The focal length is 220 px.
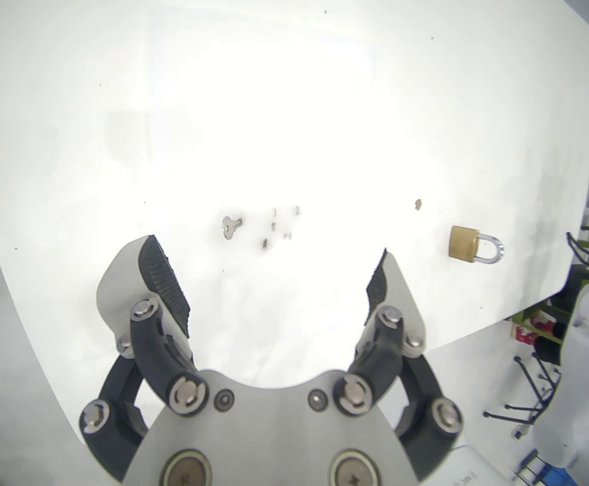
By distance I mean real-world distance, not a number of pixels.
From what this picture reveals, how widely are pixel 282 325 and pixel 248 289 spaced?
2.45 inches

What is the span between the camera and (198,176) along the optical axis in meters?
0.18

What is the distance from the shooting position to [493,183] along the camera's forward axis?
30.8cm

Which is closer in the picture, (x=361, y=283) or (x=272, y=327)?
(x=272, y=327)

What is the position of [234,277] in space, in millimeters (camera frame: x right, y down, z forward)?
(-43, 31, 216)

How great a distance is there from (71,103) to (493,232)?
0.53m

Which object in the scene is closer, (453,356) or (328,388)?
(328,388)

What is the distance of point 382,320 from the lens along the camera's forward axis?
85 millimetres

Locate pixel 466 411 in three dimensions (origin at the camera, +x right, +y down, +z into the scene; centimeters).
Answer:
(173.0, 152.5, 184.7)

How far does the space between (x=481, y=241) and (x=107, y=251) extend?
0.48 m

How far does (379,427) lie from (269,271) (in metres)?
0.18

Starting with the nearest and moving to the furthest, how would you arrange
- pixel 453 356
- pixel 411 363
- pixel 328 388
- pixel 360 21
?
pixel 328 388 < pixel 411 363 < pixel 360 21 < pixel 453 356

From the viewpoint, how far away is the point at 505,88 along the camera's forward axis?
0.900ft

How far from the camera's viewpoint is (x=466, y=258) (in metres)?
0.29

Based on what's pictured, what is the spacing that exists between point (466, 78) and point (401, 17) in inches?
4.60

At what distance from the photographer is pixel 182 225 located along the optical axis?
0.621 feet

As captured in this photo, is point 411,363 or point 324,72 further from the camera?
point 324,72

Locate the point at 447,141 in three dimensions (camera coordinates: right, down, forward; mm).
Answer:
(211, -129, 262)

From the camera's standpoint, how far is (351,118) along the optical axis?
216mm

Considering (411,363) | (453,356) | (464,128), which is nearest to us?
(411,363)

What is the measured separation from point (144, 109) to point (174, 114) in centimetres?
2.2

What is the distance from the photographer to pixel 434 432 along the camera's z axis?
0.06 m

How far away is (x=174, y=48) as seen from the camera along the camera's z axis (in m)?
0.16
